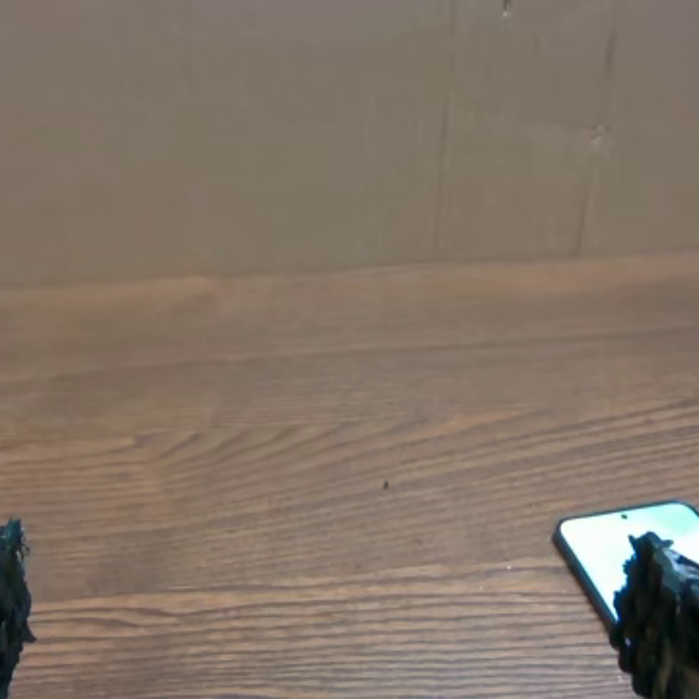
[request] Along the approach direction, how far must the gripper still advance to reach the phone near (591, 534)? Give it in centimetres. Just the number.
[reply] 16.7
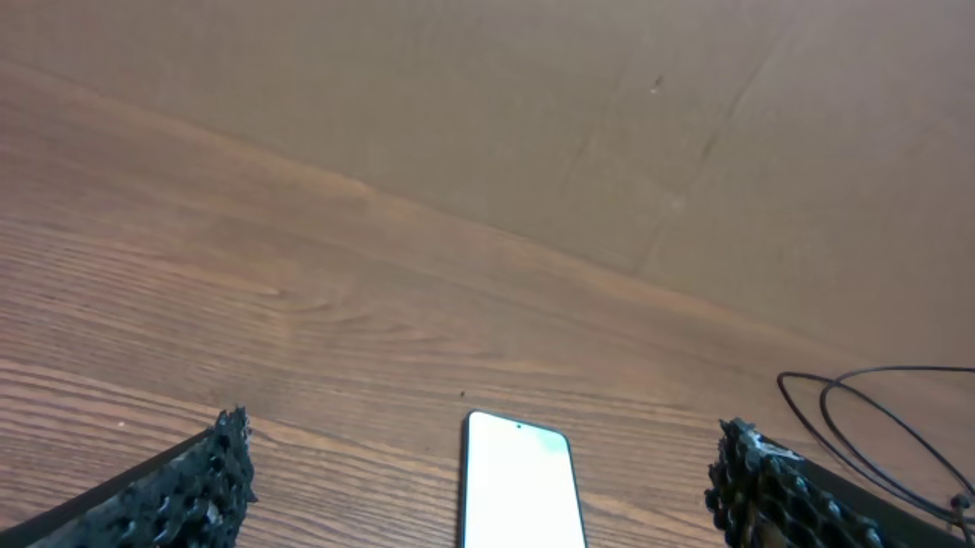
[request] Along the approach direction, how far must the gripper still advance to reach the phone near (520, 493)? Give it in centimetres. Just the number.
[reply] 13.6
